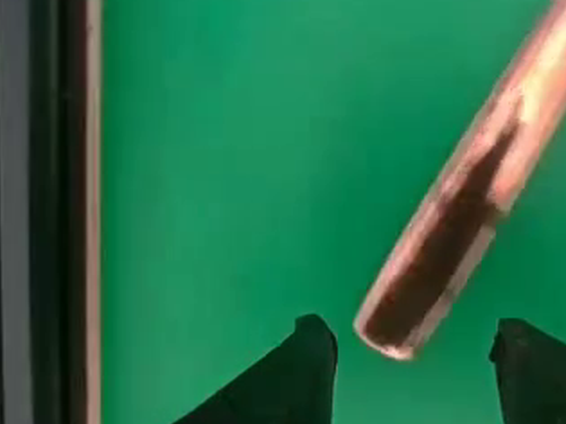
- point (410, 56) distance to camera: 118 mm
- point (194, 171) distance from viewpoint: 133 mm
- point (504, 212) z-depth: 107 mm
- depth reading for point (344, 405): 128 mm
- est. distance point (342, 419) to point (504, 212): 59 mm
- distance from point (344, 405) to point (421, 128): 63 mm
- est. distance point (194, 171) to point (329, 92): 34 mm
